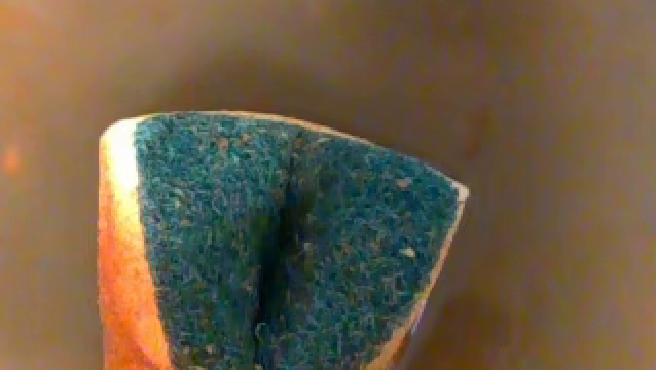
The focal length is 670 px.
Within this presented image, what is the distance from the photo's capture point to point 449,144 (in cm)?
12.0

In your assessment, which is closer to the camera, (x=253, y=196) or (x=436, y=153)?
(x=253, y=196)

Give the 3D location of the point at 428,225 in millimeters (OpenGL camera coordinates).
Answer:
(14, -6, -96)

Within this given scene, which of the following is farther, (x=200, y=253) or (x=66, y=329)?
(x=66, y=329)

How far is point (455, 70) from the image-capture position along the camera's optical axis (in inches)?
4.76

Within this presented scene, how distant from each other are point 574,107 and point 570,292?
32 mm

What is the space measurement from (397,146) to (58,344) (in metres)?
0.072

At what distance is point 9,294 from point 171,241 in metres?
0.052

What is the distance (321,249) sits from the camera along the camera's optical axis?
0.092 metres

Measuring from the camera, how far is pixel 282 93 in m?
0.122

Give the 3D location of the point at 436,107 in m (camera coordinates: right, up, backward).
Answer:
(0.019, 0.013, -0.120)

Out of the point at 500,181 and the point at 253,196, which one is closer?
the point at 253,196

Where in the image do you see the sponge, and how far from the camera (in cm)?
[278,266], 9.2 cm

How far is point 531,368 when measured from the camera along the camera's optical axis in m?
0.117

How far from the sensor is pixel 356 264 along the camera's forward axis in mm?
92

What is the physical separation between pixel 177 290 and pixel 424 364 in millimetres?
51

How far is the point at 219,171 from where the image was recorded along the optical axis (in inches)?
3.63

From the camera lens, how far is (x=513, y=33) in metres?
0.121
